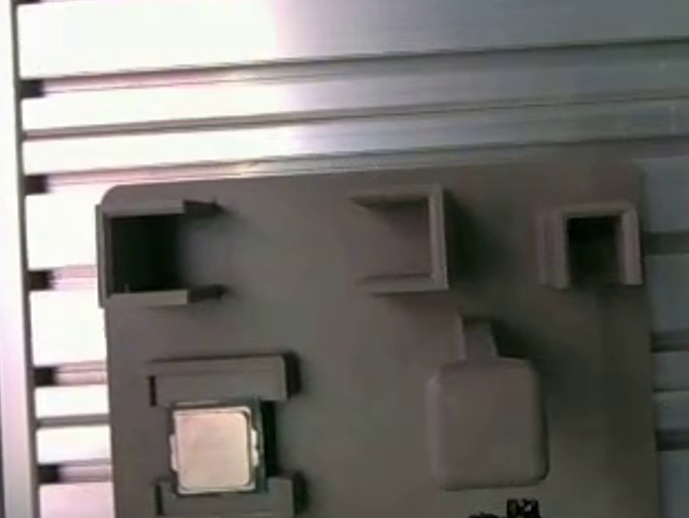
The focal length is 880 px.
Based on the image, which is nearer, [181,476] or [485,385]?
[485,385]

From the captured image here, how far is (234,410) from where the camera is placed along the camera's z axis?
0.352 m

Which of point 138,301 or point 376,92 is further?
point 376,92

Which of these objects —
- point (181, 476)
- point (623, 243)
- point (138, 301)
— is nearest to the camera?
point (623, 243)

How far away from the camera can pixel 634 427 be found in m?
0.345

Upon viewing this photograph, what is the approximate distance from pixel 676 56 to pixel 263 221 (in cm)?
18.2

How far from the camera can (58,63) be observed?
14.95 inches

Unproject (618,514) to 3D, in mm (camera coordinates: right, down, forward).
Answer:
(110, 102, 346)

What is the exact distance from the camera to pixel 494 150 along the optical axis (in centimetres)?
35.5

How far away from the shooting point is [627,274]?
307 millimetres

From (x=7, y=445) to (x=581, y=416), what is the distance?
0.236 metres

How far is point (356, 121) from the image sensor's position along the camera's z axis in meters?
0.363

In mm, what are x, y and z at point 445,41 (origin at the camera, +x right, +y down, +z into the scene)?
(42, -90, 356)

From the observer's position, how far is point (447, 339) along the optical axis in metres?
0.353

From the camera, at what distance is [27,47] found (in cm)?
38.1

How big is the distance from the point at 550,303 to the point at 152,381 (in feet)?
0.526

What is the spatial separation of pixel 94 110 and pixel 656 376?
10.12 inches

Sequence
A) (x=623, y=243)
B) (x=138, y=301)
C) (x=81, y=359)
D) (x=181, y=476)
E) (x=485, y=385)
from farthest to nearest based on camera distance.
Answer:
1. (x=81, y=359)
2. (x=181, y=476)
3. (x=138, y=301)
4. (x=623, y=243)
5. (x=485, y=385)

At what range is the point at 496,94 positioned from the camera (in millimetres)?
354

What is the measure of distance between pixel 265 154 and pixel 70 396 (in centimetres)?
12.9

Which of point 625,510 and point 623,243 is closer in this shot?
point 623,243

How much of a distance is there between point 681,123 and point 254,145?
17.6cm

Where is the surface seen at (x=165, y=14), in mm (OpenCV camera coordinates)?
(-74, -102, 373)
